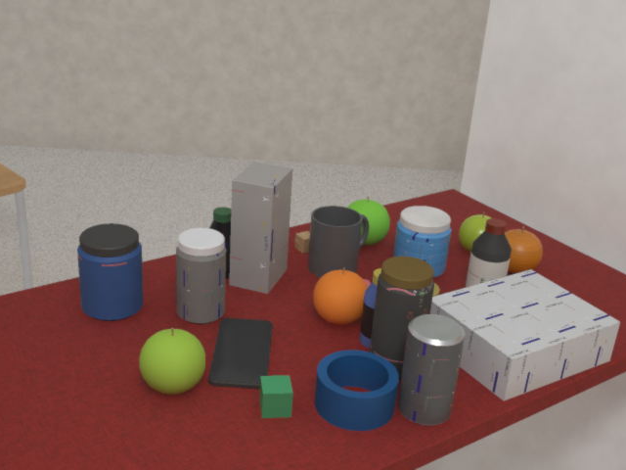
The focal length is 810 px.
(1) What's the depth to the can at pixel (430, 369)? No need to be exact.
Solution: The can at pixel (430, 369) has a depth from the camera of 95 cm.
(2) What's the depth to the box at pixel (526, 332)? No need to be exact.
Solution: The box at pixel (526, 332) has a depth from the camera of 107 cm.
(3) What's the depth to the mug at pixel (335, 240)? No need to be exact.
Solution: The mug at pixel (335, 240) has a depth from the camera of 127 cm.
